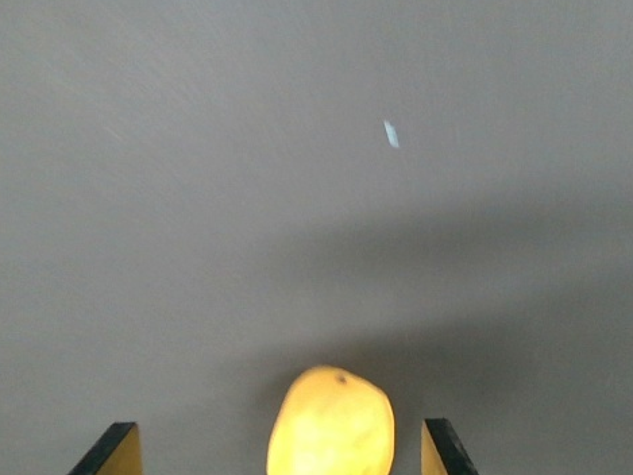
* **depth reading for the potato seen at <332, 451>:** 23.4 centimeters
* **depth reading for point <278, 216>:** 26.9 centimeters
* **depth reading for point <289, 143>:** 26.4 centimeters
